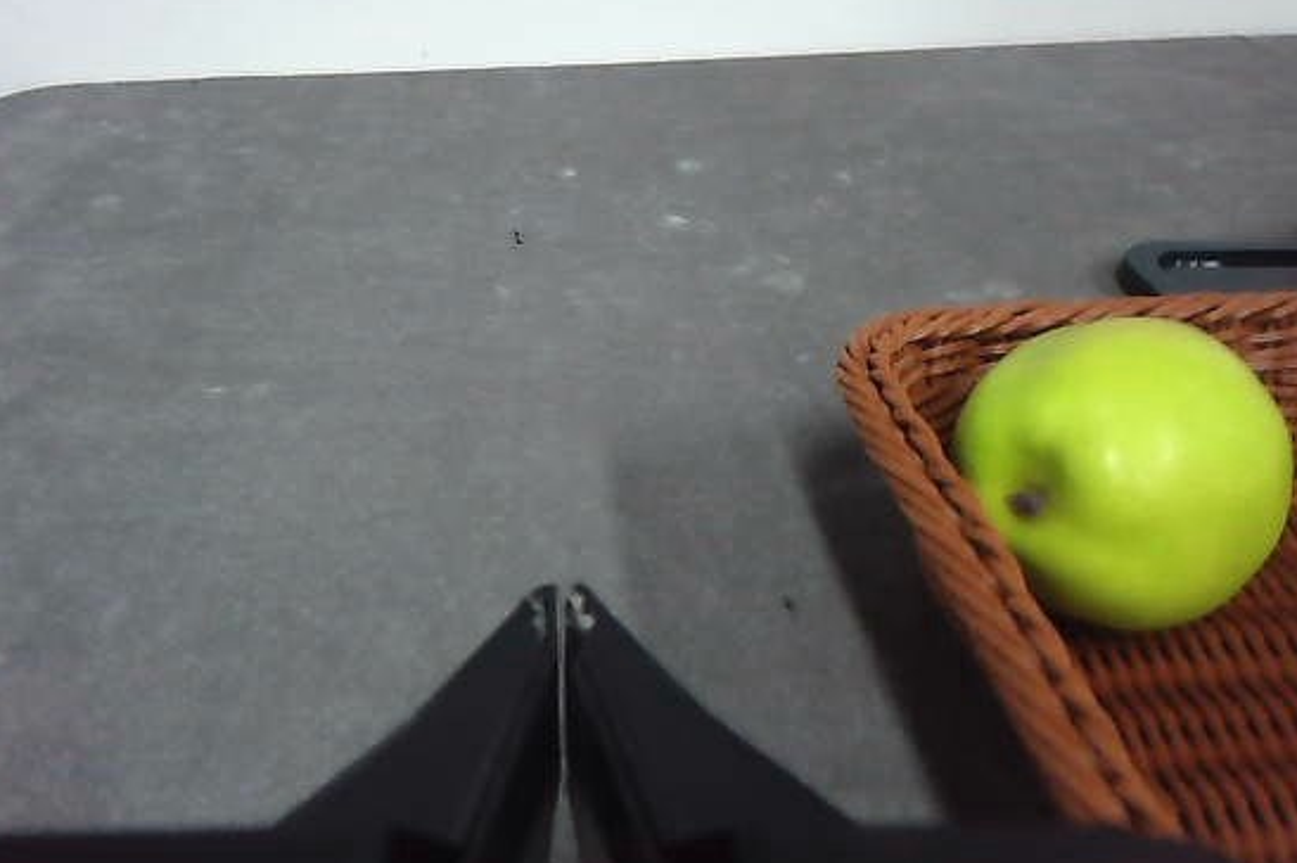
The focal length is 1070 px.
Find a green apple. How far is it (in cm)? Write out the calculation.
Position in the image: (1129, 465)
Edge pixels: (1039, 335), (1232, 595)
Apparent span = √((1232 - 1039)² + (595 - 335)²) = 324 px
Real span ≈ 7.1 cm
Distance = focal length · real span / apparent span = 1070 · 7.1 / 324 = 23.4 cm
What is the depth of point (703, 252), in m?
0.490
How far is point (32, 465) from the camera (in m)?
0.361
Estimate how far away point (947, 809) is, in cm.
24.3
